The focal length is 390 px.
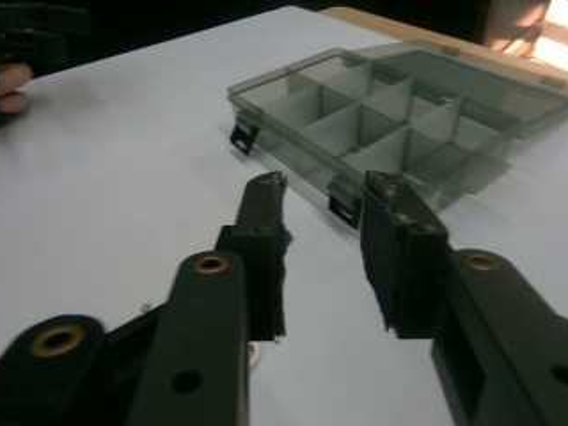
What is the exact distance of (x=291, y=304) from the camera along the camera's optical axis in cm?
22.1

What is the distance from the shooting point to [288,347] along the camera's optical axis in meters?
0.202

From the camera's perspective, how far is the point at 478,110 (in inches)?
11.09

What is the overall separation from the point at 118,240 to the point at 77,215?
0.049 metres

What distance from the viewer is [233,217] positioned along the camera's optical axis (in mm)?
277

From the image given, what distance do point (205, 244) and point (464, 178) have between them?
178 millimetres

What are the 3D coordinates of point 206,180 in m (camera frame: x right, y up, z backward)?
(-0.062, 0.026, -0.311)

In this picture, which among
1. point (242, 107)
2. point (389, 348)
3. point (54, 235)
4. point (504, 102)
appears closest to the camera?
point (389, 348)

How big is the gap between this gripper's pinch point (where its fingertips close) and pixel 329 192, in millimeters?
149

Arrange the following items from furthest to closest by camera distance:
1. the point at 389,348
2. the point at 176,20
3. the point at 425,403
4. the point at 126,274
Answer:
1. the point at 176,20
2. the point at 126,274
3. the point at 389,348
4. the point at 425,403

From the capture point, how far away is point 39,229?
0.286 m

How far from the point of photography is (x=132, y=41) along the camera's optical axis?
0.596 meters

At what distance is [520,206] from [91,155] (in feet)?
1.158

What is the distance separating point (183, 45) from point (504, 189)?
1.495 ft

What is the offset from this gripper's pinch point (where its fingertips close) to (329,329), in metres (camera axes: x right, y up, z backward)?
(0.012, -0.056, -0.095)

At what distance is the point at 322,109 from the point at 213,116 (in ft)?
0.369

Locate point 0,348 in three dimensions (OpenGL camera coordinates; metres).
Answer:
(-0.156, -0.075, -0.216)

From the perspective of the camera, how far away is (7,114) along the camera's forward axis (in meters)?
0.406

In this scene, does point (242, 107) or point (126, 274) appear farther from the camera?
point (242, 107)

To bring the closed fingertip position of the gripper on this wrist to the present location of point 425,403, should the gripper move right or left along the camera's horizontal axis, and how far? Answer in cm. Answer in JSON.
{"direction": "right", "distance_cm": 5.3}

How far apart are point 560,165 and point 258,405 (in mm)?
277

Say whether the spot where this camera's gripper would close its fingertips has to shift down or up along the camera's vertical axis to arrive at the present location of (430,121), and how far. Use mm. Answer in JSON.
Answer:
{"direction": "up", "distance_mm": 74}

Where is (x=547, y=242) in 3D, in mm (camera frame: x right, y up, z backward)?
(165, -18, -235)

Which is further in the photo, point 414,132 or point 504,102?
point 504,102

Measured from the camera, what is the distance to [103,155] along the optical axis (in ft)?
1.151

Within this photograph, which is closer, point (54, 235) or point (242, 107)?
point (54, 235)

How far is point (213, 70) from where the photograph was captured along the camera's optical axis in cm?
46.8
